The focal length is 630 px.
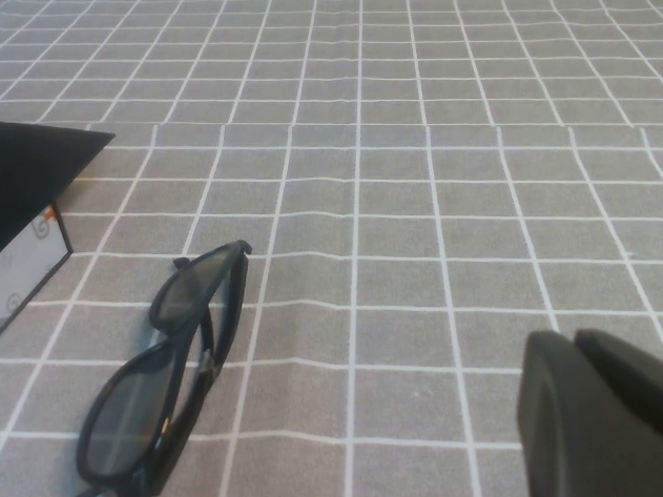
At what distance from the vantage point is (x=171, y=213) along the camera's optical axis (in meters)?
0.387

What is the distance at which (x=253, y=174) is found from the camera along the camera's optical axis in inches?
16.57

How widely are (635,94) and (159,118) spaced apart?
0.372m

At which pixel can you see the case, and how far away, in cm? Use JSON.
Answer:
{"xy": [35, 208], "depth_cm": 32.8}

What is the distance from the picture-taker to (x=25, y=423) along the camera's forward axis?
10.53 inches

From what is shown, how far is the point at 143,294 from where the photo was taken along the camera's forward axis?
33.0 centimetres

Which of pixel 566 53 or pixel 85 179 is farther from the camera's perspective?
pixel 566 53

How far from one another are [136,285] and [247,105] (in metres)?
0.217

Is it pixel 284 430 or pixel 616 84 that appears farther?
pixel 616 84

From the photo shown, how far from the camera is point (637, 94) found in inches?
19.93

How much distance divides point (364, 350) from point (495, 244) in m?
0.111

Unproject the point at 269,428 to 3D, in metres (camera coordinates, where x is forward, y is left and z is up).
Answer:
(0.263, 0.026, -0.075)

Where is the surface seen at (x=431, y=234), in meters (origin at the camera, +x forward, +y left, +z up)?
(0.367, -0.058, 0.008)

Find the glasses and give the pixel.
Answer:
(165, 377)

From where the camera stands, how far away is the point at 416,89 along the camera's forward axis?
0.519 metres

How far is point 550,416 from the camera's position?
3.31 inches

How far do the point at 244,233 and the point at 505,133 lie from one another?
21.1cm

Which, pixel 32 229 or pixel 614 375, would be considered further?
pixel 32 229

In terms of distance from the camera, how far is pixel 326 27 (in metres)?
0.634
